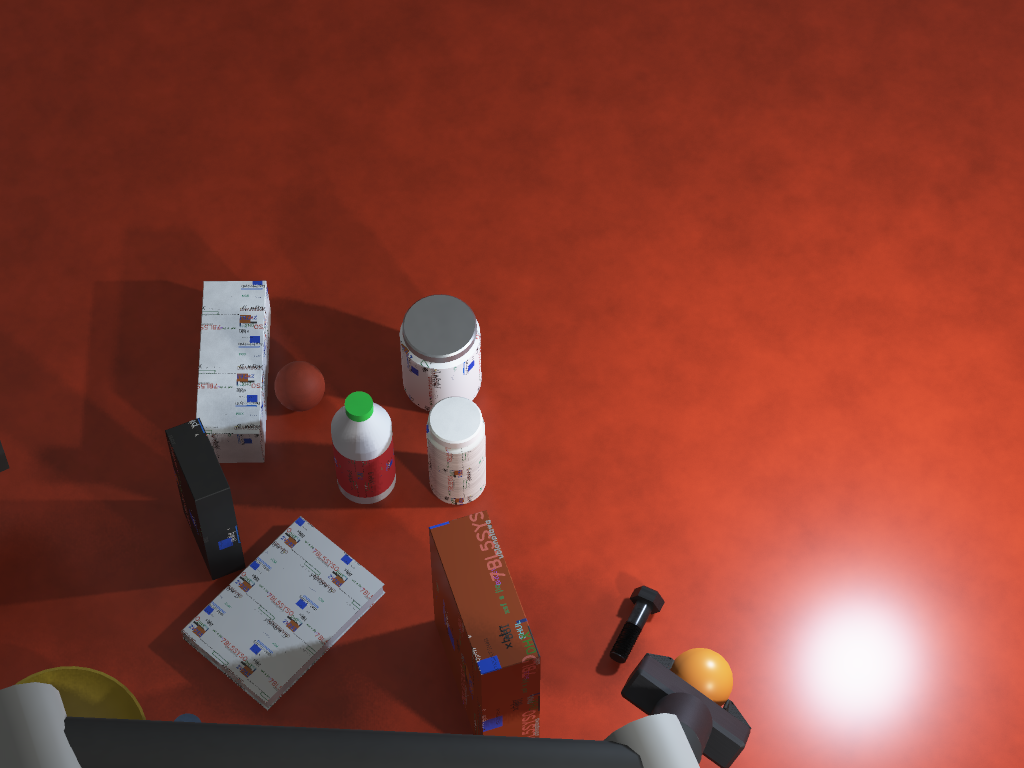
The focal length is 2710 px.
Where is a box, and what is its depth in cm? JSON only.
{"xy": [484, 629], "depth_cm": 267.7}
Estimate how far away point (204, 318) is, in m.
3.044
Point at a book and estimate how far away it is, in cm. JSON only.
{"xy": [283, 612], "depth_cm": 291.2}
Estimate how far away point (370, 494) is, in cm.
298.3
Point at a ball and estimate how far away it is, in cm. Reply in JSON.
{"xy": [705, 673], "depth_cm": 272.1}
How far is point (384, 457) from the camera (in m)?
2.931
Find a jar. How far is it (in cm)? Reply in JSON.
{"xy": [440, 350], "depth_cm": 295.7}
